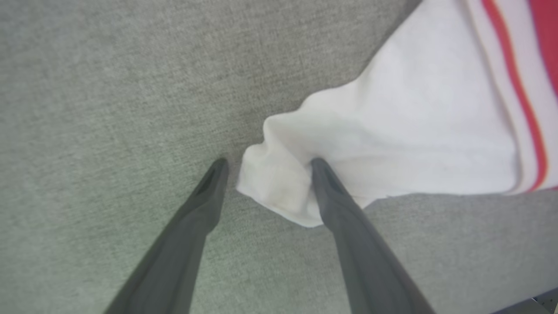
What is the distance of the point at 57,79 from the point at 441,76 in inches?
6.10

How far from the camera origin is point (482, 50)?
0.079 meters

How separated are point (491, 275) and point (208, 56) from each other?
190mm

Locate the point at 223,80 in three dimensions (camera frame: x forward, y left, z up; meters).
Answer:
(0.082, 0.021, 0.027)

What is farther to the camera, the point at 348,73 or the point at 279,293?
the point at 279,293

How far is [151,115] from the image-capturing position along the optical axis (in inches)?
3.36

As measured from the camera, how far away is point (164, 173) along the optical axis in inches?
3.61

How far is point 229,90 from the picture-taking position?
83mm

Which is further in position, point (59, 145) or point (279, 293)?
point (279, 293)

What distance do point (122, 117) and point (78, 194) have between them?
0.150 ft

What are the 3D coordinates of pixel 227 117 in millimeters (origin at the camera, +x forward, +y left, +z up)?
(85, 20, 13)

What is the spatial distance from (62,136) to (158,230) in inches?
2.31

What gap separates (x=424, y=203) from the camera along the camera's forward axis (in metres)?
0.098

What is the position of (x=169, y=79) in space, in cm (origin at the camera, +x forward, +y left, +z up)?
(8.2, 4.2, 2.8)

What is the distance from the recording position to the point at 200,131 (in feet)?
0.285

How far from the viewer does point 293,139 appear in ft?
0.298

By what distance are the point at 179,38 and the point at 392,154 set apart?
9.9cm

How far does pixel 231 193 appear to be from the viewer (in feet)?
0.312

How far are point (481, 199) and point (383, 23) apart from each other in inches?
3.69

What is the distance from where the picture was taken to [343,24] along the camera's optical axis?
78mm

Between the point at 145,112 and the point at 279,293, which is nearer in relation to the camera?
the point at 145,112
